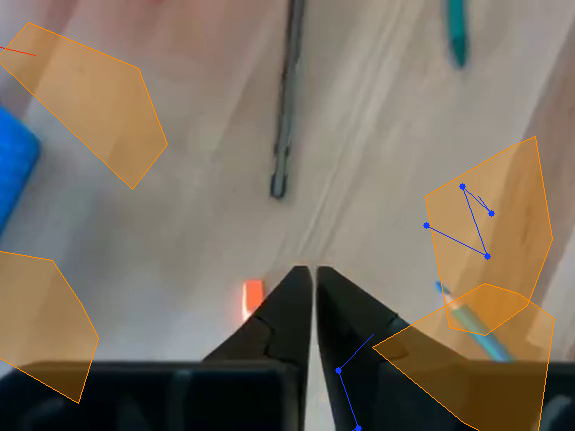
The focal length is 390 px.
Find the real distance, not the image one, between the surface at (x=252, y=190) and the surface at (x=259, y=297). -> 0.049 metres
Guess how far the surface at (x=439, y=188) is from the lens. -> 0.186 metres
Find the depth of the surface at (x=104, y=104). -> 0.174 metres
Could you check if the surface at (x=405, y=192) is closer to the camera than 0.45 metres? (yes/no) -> Yes
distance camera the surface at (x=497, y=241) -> 0.189 metres
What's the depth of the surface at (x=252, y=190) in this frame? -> 0.179 metres
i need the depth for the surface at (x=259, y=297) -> 0.179 metres
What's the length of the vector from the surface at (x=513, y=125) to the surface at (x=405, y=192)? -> 0.063 metres
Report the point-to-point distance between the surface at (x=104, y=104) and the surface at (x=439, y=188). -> 0.160 metres
